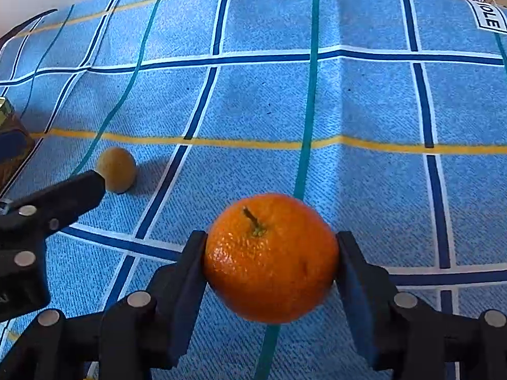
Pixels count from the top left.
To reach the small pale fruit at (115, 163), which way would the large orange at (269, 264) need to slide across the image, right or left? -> Left
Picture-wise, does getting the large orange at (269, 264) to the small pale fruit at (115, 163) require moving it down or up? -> Up
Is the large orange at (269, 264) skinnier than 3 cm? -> Nope
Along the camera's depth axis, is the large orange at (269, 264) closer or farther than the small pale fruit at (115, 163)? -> Closer
